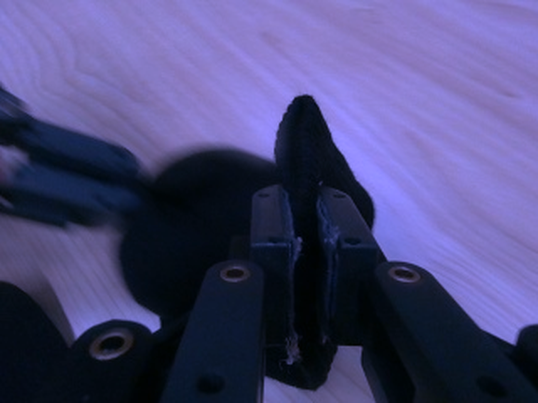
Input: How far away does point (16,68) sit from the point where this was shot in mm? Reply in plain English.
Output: It's 252 mm away.
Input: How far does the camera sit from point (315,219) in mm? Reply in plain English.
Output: Around 91 mm.
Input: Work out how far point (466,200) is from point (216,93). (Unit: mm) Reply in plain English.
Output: 150 mm or so.
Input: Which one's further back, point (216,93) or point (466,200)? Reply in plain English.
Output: That would be point (216,93).
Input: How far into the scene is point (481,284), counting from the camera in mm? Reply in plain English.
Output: I'd say 158 mm.
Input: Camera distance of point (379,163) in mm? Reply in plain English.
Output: Roughly 190 mm from the viewpoint.
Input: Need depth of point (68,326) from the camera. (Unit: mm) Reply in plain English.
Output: I'd estimate 167 mm.
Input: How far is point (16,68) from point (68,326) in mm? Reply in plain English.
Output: Best guess: 194 mm.
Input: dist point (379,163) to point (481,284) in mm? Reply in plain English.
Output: They're about 72 mm apart.
